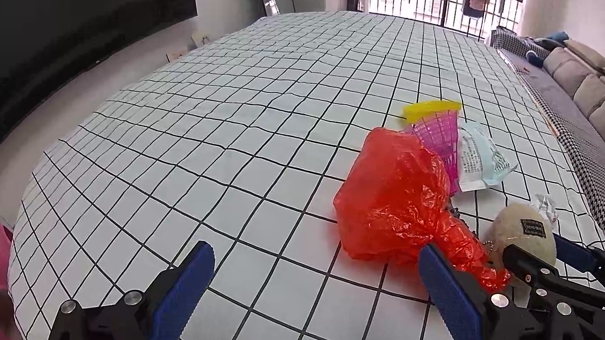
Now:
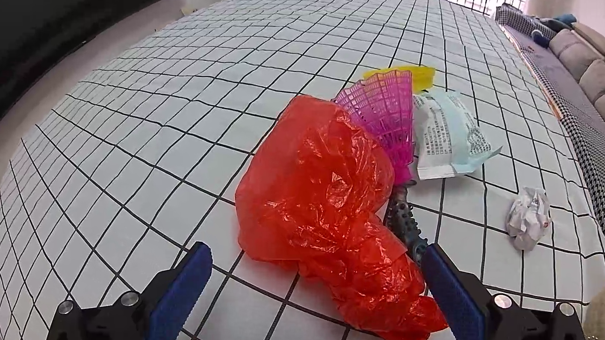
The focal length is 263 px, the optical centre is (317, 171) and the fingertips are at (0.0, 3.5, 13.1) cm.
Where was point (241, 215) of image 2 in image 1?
[343, 221]
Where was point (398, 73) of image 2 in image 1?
[450, 112]
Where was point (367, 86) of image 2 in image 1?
[428, 122]
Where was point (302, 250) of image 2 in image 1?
[405, 241]
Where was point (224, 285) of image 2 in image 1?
[326, 281]
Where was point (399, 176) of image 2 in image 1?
[451, 189]
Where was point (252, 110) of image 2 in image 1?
[313, 138]
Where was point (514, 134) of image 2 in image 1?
[522, 154]
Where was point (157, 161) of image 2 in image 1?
[231, 181]
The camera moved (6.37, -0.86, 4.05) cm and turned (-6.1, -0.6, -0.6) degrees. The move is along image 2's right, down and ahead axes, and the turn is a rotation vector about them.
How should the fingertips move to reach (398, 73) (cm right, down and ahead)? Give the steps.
Same point in image 1: (450, 112)
Lens distortion: too large to triangulate
Depth by eye ≈ 15.6 cm
Right of the camera ≈ 5.2 cm
Down from the camera ≈ -6.3 cm
From the fingertips = (right, down, depth) - fingertips = (5.2, -6.3, 15.6) - (0.0, 3.5, 13.1) = (5.2, -9.8, 2.5) cm
Is that point where the fingertips would close? no
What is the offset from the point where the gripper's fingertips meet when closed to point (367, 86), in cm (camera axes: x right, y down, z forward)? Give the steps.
Same point in image 1: (428, 122)
Lens distortion: too large to triangulate
Depth by eye ≈ 15.6 cm
Right of the camera ≈ 3.1 cm
Down from the camera ≈ -5.3 cm
From the fingertips = (right, down, depth) - fingertips = (3.1, -5.3, 15.6) - (0.0, 3.5, 13.1) = (3.1, -8.8, 2.5) cm
Is that point where the fingertips would close? no
